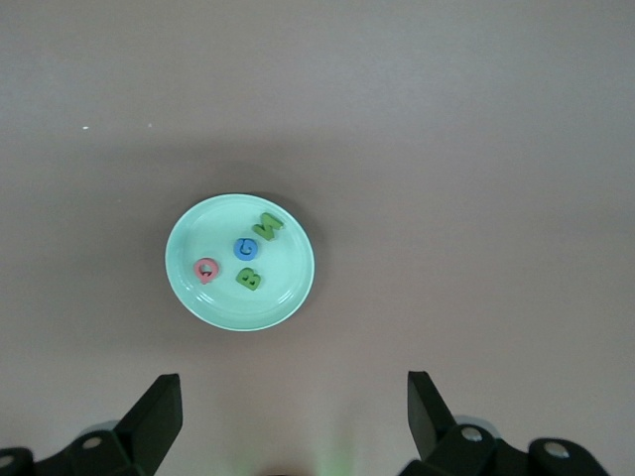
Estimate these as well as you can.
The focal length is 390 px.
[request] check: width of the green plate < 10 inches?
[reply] yes
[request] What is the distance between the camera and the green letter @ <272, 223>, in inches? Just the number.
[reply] 20.2
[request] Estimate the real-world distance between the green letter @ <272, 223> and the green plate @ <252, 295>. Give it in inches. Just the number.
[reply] 4.5
